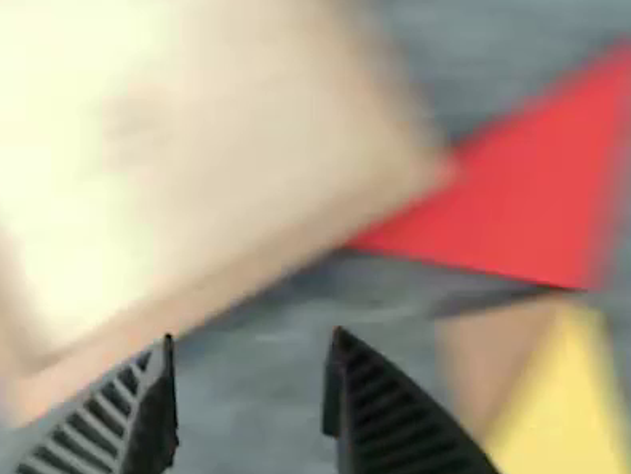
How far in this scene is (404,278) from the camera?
19.5cm

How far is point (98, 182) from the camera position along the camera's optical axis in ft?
0.64

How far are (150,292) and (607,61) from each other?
13.6cm

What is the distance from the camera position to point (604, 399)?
186mm

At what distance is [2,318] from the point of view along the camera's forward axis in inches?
7.53

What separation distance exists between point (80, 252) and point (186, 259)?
0.096ft

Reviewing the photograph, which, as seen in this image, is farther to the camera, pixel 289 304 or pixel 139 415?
pixel 289 304

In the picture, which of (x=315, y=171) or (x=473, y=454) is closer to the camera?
(x=473, y=454)

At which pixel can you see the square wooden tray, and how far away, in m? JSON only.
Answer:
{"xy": [114, 131], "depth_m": 0.198}

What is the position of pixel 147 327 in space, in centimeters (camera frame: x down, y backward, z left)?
(2.4, -18.7, 4.4)

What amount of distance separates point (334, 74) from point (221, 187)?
44 mm

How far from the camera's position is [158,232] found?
0.20 meters

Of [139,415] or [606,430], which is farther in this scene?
[606,430]

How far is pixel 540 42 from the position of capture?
20.5cm

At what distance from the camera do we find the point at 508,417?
0.603ft

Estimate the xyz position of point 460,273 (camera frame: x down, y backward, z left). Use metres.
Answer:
(0.010, -0.196, -0.039)

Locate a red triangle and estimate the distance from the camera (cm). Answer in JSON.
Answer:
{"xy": [527, 197], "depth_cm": 19.3}

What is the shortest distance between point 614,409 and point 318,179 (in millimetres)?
98

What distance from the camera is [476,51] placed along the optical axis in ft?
0.67
